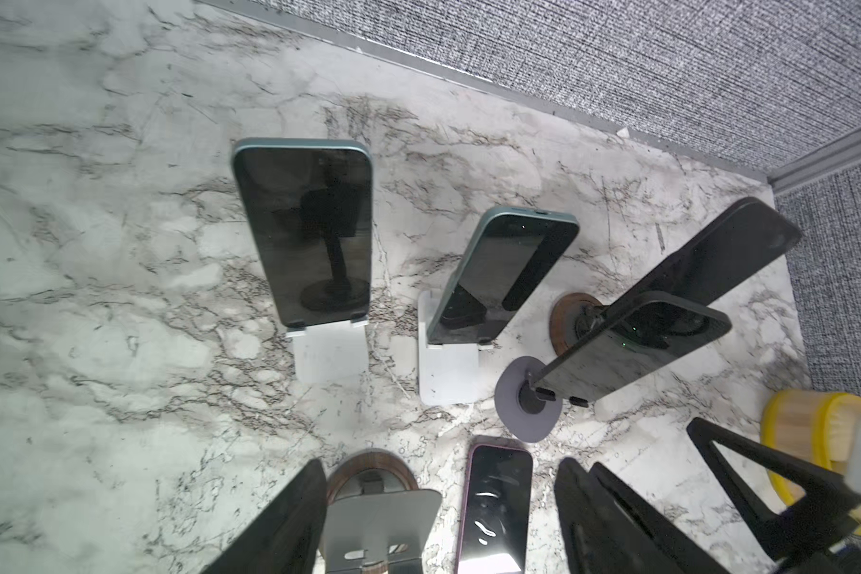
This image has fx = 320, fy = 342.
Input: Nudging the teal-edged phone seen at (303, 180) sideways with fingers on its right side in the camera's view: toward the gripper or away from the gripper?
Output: away from the gripper
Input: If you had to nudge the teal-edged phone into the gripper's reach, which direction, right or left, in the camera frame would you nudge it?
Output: right
